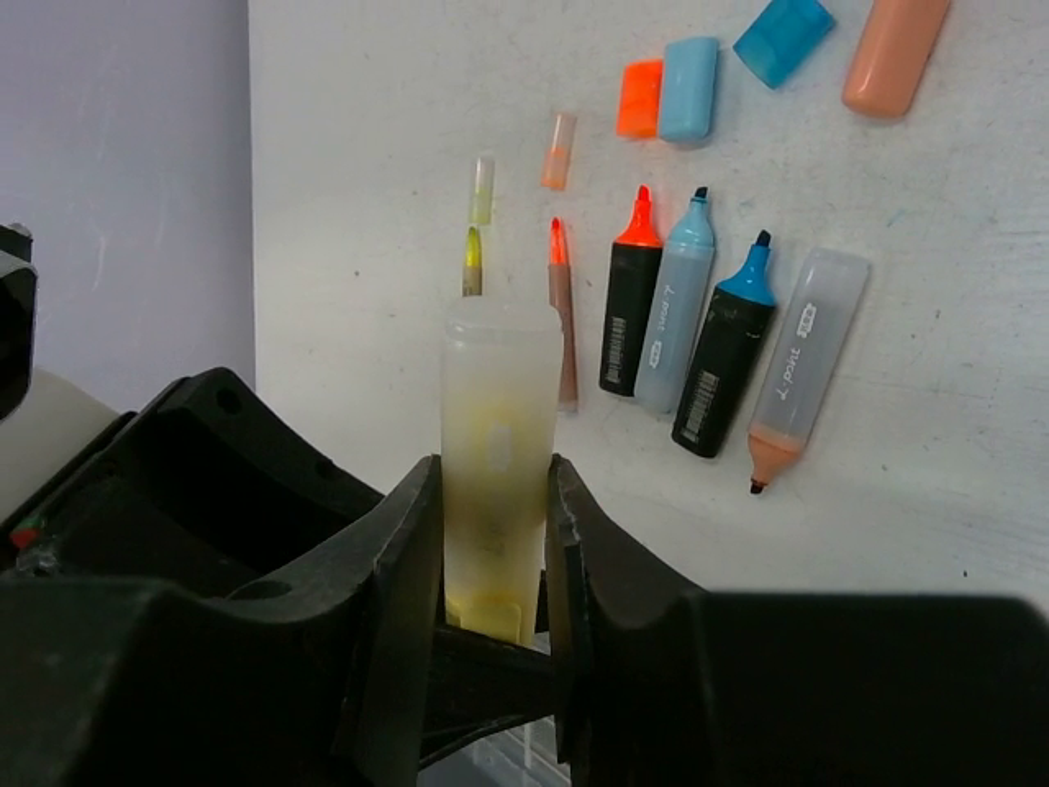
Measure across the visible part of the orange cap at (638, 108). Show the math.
True span ≈ 3.4 cm
Endpoints: (636, 137), (643, 60)
Span in the image = √((643 - 636)² + (137 - 60)²) = 77 px
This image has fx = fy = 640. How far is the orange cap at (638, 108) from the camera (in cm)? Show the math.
Depth = focal length · true span / span in the image = 640 · 3.4 / 77 = 28.3 cm
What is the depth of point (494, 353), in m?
0.122
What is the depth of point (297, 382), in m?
0.656
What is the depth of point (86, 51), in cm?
63.5
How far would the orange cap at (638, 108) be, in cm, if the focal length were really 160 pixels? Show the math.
Depth = focal length · true span / span in the image = 160 · 3.4 / 77 = 7.1 cm
